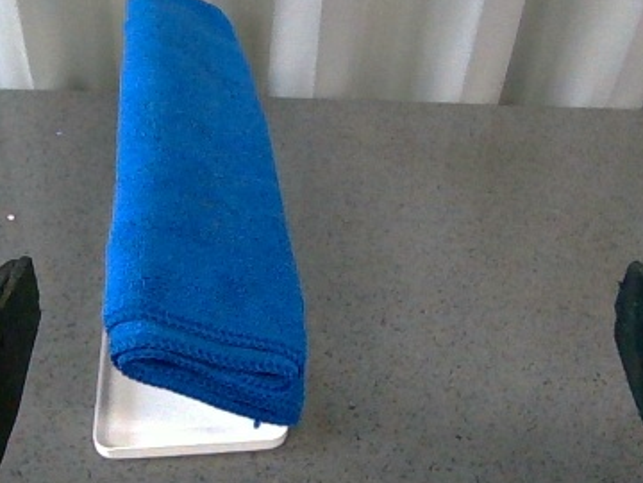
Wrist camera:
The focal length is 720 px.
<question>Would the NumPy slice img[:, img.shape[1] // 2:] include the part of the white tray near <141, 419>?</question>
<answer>no</answer>
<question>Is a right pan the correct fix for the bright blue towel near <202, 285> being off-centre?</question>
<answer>no</answer>
